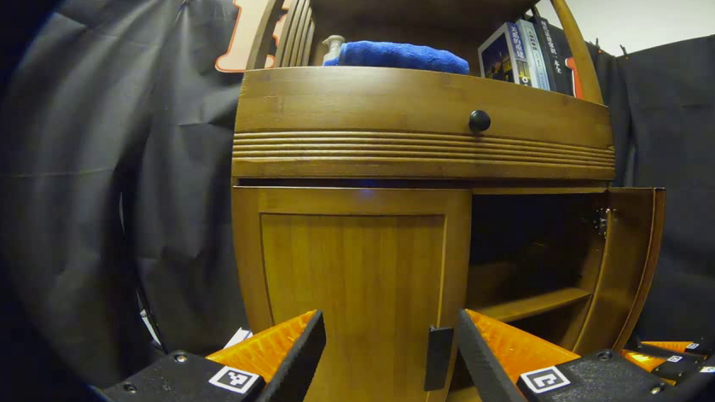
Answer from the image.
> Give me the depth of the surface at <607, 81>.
About 59.6 cm.
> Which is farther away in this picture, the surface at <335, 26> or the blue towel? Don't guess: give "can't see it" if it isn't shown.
The surface at <335, 26>, it's more distant.
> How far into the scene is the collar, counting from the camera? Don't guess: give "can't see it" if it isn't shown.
can't see it
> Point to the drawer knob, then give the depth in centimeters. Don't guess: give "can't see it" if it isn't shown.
<479, 120>, 26.0 cm
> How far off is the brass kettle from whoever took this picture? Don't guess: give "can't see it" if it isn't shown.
can't see it
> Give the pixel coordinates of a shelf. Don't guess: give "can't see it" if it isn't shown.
<530, 302>
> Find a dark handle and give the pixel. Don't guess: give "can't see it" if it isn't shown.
<438, 358>
